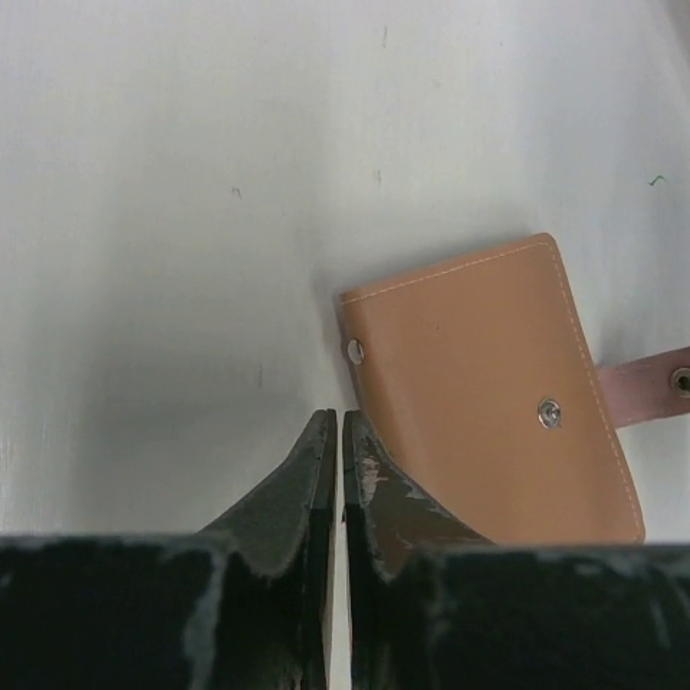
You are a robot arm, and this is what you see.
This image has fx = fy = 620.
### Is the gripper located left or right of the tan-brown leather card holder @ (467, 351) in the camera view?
left

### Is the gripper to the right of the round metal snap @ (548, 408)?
no

